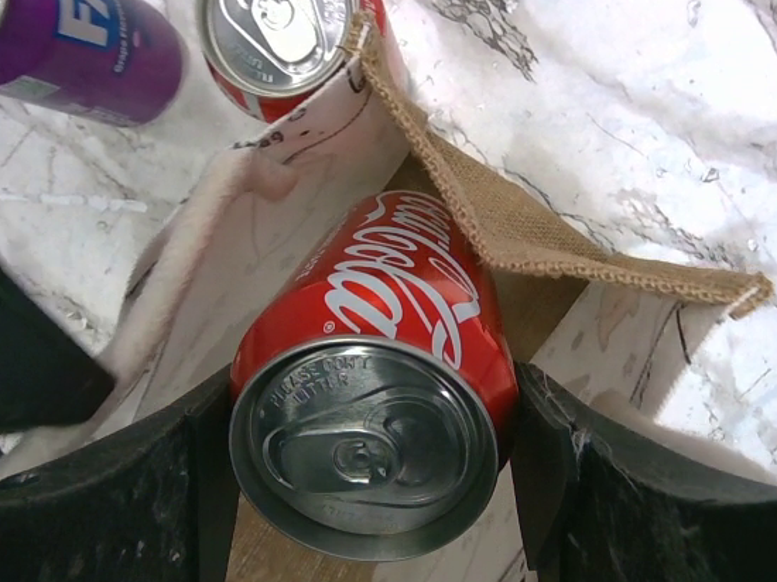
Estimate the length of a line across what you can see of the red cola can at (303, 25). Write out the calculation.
Physical size ≈ 6.1 cm
Edges: (203, 51), (383, 6)
Size in the image = √((383 - 203)² + (51 - 6)²) = 186 px
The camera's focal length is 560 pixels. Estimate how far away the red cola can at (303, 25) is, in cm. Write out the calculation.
Depth = focal length · physical size / size in the image = 560 · 6.1 / 186 = 18.4 cm
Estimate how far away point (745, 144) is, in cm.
27.4
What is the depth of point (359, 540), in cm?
11.7
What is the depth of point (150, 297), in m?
0.128
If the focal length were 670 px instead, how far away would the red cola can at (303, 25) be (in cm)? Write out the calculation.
Depth = focal length · physical size / size in the image = 670 · 6.1 / 186 = 22.0 cm
